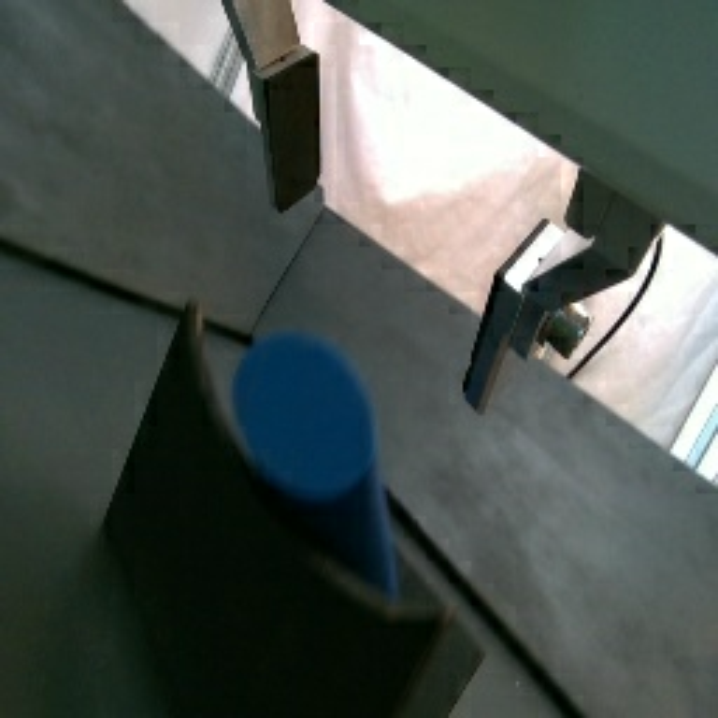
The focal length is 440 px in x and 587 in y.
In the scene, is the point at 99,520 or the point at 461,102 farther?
the point at 461,102

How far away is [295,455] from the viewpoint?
12.2cm

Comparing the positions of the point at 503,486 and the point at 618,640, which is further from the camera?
the point at 503,486

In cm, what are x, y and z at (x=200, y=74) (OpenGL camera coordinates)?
(-15.8, 22.7, -45.9)

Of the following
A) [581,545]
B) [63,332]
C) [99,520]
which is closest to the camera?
[99,520]

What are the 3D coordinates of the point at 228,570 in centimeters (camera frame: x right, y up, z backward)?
(-3.7, -4.7, -13.1)

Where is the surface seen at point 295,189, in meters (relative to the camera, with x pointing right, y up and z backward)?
(-0.019, 0.045, -0.153)

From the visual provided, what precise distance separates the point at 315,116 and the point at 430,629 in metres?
0.12

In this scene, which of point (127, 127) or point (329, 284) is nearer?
point (127, 127)

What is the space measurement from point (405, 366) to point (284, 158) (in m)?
0.30

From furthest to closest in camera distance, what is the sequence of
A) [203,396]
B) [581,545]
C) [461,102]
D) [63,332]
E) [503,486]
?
[461,102] > [503,486] > [581,545] > [63,332] > [203,396]

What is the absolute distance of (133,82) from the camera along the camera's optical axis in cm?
38.7

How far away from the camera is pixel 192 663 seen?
0.14m

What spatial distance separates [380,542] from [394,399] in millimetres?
269

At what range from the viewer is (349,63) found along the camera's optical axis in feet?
2.37

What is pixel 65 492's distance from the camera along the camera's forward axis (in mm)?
171

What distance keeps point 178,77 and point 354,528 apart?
1.411 feet

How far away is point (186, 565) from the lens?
14.2 centimetres

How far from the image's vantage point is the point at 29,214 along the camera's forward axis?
0.30 m

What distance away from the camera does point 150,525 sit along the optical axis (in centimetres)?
15.5

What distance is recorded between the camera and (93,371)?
0.819ft

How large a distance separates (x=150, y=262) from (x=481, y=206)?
1.341 feet

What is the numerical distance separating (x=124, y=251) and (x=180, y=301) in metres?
0.06
